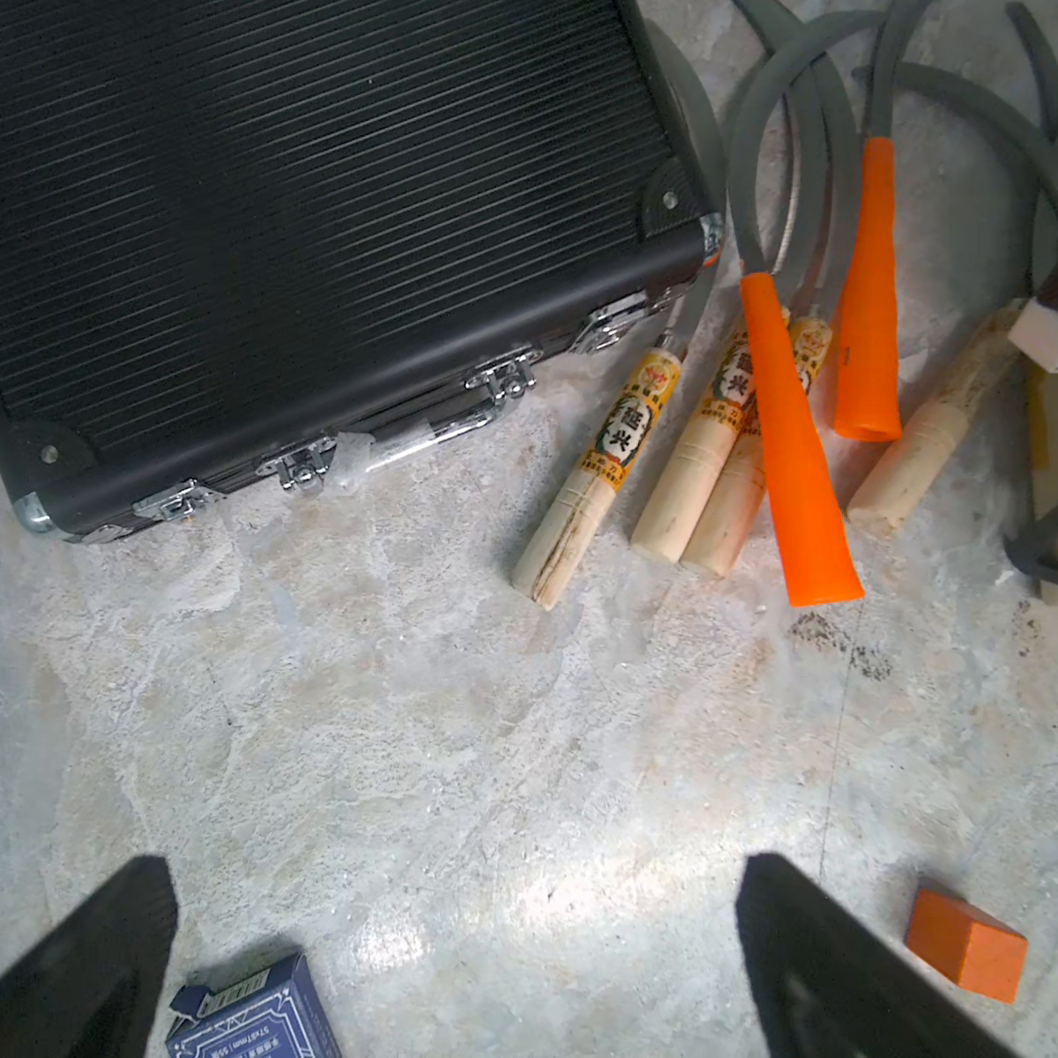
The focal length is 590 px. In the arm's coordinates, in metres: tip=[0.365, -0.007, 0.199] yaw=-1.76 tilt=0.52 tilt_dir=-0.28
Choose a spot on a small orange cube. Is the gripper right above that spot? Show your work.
Small orange cube: at (979, 953)
Spot straight below the gripper: (433, 672)
Error right in the picture ≈ 0.247 m
Error up in the picture ≈ -0.119 m
Picture right, in the arm's axes = (cos(yaw), sin(yaw)) = (cos(-1.76), sin(-1.76)) = (-0.188, -0.982)
Picture up, in the arm's axes = (-sin(yaw), cos(yaw)) = (0.982, -0.188)
Move = error right × picture right + error up × picture up = 0.247 × (-0.188, -0.982) + (-0.119) × (0.982, -0.188) = (-0.163, -0.220) m
Target = tip + move = (0.365, -0.007) + (-0.163, -0.220) = (0.202, -0.227) m
Distance to move = √((-0.163)² + (-0.220)²) = 0.274 m
Lined up (within 0.02 m)? 0.274 ≥ 0.02, so no
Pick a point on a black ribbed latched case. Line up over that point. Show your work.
Black ribbed latched case: at (249, 214)
Spot straight below the gripper: (433, 672)
Error right in the picture ≈ -0.070 m
Error up in the picture ≈ 0.174 m
Picture right, in the arm's axes = (cos(yaw), sin(yaw)) = (cos(-1.76), sin(-1.76)) = (-0.188, -0.982)
Picture up, in the arm's axes = (-sin(yaw), cos(yaw)) = (0.982, -0.188)
Move = error right × picture right + error up × picture up = -0.070 × (-0.188, -0.982) + 0.174 × (0.982, -0.188) = (0.184, 0.036) m
Target = tip + move = (0.365, -0.007) + (0.184, 0.036) = (0.549, 0.029) m
Distance to move = √(0.184² + 0.036²) = 0.187 m
Lined up before the move (within 0.02 m)? 0.187 ≥ 0.02, so no
